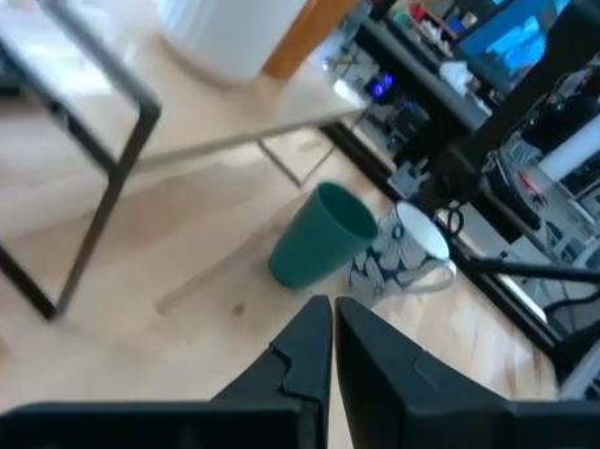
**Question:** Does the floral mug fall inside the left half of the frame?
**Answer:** no

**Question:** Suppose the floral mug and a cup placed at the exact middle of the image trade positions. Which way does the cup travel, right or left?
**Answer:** right

